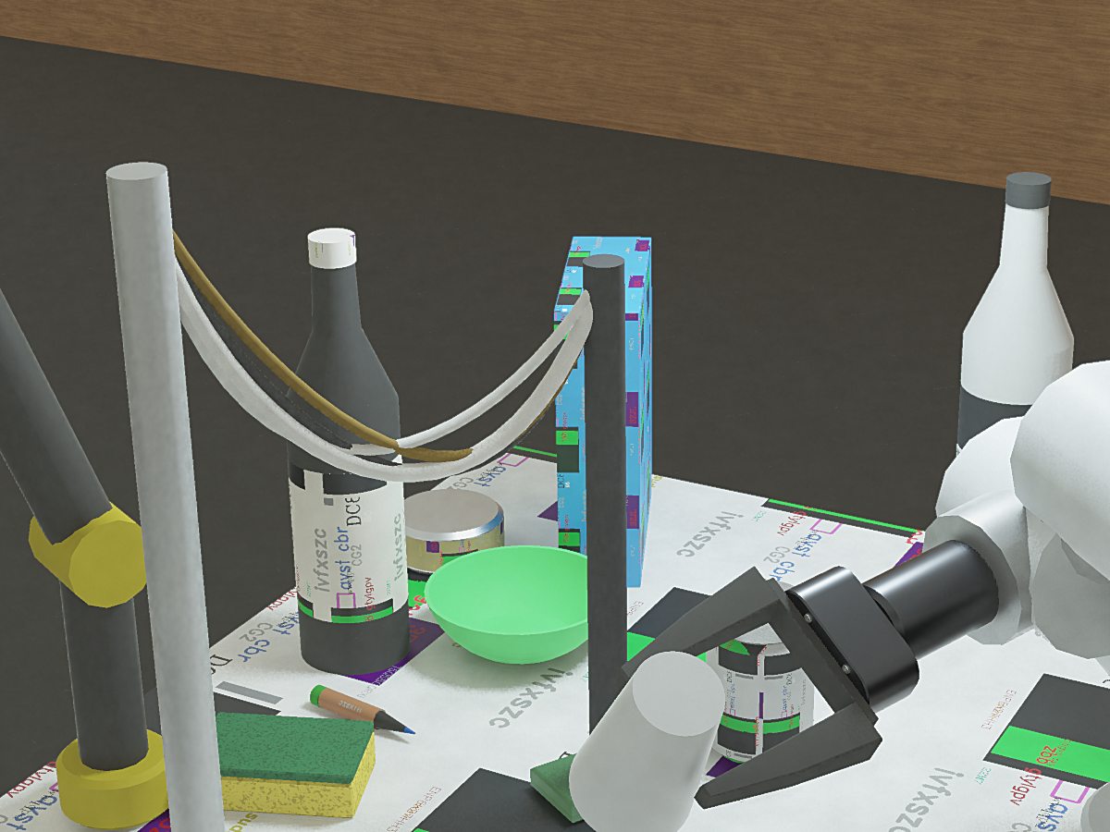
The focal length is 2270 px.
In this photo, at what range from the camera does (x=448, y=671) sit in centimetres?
154.5

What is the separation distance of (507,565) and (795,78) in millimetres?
3940

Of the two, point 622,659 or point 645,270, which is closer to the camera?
point 622,659

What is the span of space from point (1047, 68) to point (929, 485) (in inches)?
65.45

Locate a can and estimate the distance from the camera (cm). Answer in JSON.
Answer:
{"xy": [450, 527], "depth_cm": 167.1}

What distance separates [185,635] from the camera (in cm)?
119.7

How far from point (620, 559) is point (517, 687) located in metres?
0.219

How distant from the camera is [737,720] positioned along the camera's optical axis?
4.632 ft

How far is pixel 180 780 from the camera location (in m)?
1.232

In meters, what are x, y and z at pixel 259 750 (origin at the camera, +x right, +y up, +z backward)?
(-0.182, -0.205, -1.396)

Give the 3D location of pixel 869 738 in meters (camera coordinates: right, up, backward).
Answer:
(0.161, -0.165, -1.163)

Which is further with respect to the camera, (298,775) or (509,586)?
(509,586)

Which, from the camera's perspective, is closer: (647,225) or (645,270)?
(645,270)

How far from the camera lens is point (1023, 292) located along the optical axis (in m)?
1.556

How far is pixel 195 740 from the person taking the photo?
1222mm

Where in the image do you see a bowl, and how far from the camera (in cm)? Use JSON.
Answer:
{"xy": [512, 602], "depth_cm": 161.5}

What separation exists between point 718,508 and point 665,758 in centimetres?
67.3

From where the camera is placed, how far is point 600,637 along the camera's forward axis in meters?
1.355

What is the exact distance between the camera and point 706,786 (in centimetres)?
113.2
